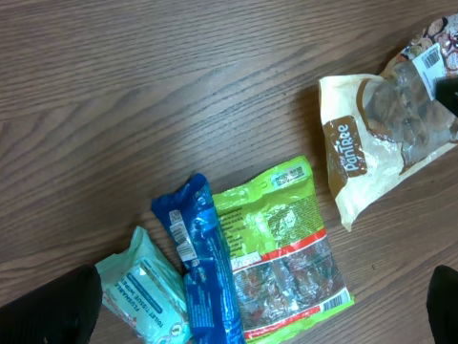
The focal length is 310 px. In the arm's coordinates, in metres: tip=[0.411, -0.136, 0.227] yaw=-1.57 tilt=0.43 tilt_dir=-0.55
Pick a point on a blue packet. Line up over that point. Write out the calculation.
Blue packet: at (183, 209)
Going straight down, the gripper lands at: (207, 188)
Gap right in the image ≈ -0.022 m
Gap up in the image ≈ -0.018 m
Image right, in the arm's axes = (cos(yaw), sin(yaw)) = (cos(-1.57), sin(-1.57)) = (0.001, -1.000)
Image up, in the arm's axes = (-sin(yaw), cos(yaw)) = (1.000, 0.001)
Move = gap right · image right + gap up · image up = -0.022 · (0.001, -1.000) + (-0.018) · (1.000, 0.001) = (-0.018, 0.022) m
New position = tip + move = (0.411, -0.136) + (-0.018, 0.022) = (0.393, -0.114) m
Length of the move = √((-0.018)² + 0.022²) = 0.028 m
Lined up already (within 0.02 m)? 0.028 ≥ 0.02, so no
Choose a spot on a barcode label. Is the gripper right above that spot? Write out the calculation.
Barcode label: at (289, 176)
Going straight down, the gripper lands at: (207, 188)
Gap right in the image ≈ 0.088 m
Gap up in the image ≈ 0.009 m
Image right, in the arm's axes = (cos(yaw), sin(yaw)) = (cos(-1.57), sin(-1.57)) = (0.001, -1.000)
Image up, in the arm's axes = (-sin(yaw), cos(yaw)) = (1.000, 0.001)
Move = gap right · image right + gap up · image up = 0.088 · (0.001, -1.000) + 0.009 · (1.000, 0.001) = (0.009, -0.088) m
New position = tip + move = (0.411, -0.136) + (0.009, -0.088) = (0.420, -0.224) m
Length of the move = √(0.009² + (-0.088)²) = 0.088 m
Lined up (within 0.02 m)? 0.088 ≥ 0.02, so no
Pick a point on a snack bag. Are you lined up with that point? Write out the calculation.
Snack bag: at (142, 296)
Going straight down, the gripper lands at: (207, 188)
Gap right in the image ≈ -0.059 m
Gap up in the image ≈ -0.097 m
Image right, in the arm's axes = (cos(yaw), sin(yaw)) = (cos(-1.57), sin(-1.57)) = (0.001, -1.000)
Image up, in the arm's axes = (-sin(yaw), cos(yaw)) = (1.000, 0.001)
Move = gap right · image right + gap up · image up = -0.059 · (0.001, -1.000) + (-0.097) · (1.000, 0.001) = (-0.097, 0.059) m
New position = tip + move = (0.411, -0.136) + (-0.097, 0.059) = (0.314, -0.077) m
Length of the move = √((-0.097)² + 0.059²) = 0.114 m
Lined up (within 0.02 m)? 0.114 ≥ 0.02, so no
